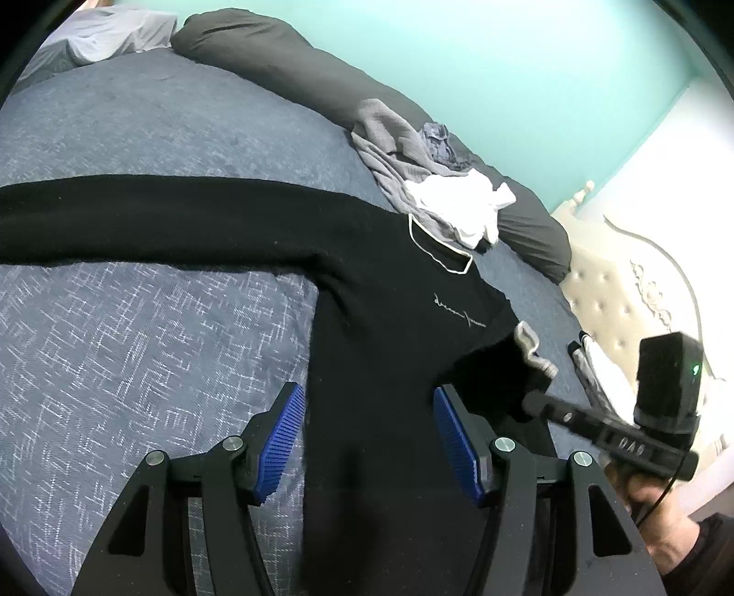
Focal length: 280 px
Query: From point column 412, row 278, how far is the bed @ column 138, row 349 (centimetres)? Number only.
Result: 33.0
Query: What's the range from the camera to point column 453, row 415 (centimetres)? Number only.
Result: 9.5
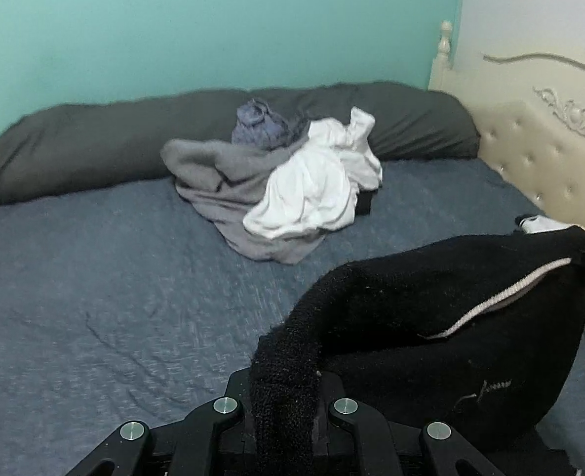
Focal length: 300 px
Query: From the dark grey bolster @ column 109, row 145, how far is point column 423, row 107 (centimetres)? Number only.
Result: 104.8
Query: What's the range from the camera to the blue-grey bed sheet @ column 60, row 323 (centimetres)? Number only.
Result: 41.4
